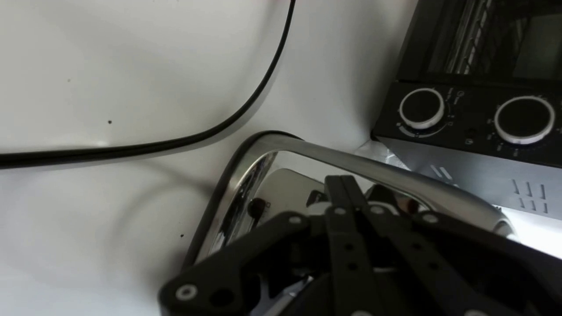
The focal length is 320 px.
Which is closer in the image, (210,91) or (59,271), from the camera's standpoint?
(59,271)

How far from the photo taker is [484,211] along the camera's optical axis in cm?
16.2

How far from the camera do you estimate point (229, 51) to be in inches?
9.45

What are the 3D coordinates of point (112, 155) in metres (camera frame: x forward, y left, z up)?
(0.194, 0.103, 0.003)

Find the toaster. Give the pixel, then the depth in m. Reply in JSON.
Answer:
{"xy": [377, 168], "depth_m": 0.186}

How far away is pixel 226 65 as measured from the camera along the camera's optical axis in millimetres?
240

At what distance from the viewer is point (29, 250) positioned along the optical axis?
17.5 centimetres

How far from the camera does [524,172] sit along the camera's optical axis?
303 millimetres

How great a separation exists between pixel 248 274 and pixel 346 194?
65 mm

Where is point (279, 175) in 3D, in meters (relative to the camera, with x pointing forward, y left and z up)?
(0.210, 0.002, -0.010)

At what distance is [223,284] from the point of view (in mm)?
88

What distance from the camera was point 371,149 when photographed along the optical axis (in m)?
0.400

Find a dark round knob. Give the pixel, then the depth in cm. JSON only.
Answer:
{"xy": [257, 207], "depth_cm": 20.6}

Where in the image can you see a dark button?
(315, 198)

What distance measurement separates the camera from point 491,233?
0.364ft

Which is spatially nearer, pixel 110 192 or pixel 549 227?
pixel 110 192

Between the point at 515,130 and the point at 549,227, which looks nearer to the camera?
the point at 515,130

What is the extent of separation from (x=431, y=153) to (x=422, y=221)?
10.11 inches

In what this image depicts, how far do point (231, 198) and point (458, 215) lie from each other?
0.130m

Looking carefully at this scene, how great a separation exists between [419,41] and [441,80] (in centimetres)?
6.2
